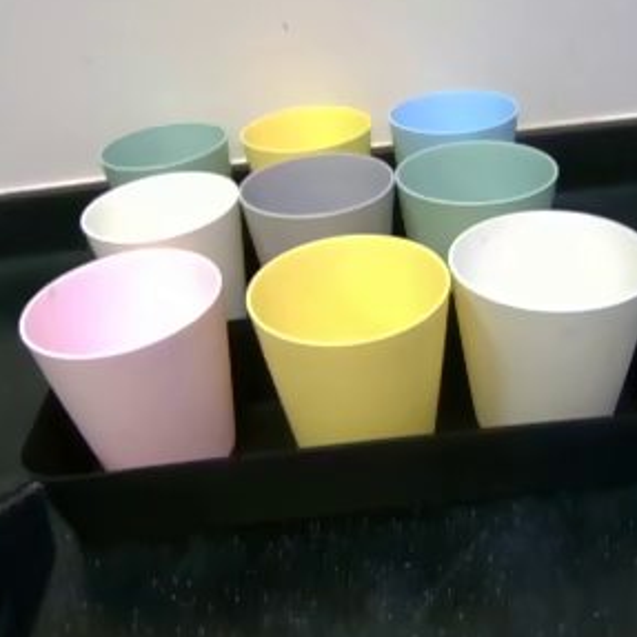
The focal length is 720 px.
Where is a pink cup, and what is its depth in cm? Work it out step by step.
Location: (132, 354)
Edges: (43, 370), (228, 347)
Apparent size = √((228 - 43)² + (370 - 347)²) = 186 px
Real size ≈ 6.9 cm
Distance from the camera = focal length × real size / apparent size = 720 × 6.9 / 186 = 26.7 cm
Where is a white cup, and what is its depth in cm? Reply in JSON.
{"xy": [555, 314], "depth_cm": 24.2}
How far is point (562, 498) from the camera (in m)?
0.287
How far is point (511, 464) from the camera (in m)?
0.274
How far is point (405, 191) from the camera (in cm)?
33.7
